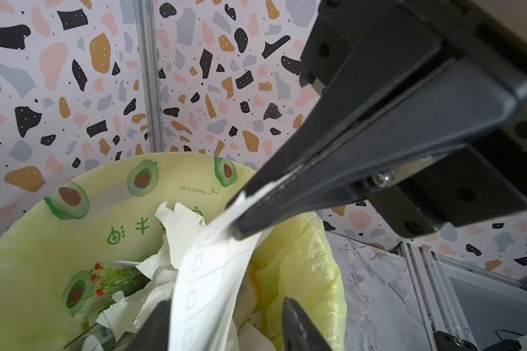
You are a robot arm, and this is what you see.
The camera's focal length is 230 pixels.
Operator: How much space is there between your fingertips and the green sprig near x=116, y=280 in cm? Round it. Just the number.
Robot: 23
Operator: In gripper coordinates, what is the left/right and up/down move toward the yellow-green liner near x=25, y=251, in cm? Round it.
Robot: 17 left; 5 down
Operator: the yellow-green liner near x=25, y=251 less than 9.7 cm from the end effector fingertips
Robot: nope
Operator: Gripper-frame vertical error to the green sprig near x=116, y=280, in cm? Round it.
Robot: 14 down
